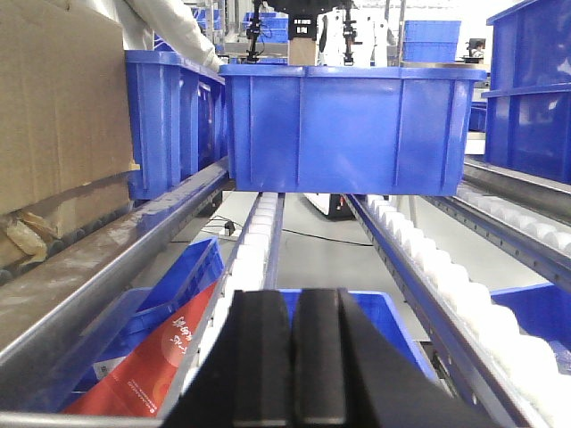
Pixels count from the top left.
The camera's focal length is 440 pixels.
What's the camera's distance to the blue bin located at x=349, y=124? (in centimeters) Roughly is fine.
60

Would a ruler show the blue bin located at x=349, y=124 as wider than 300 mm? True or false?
False

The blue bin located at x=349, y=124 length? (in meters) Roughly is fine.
0.32

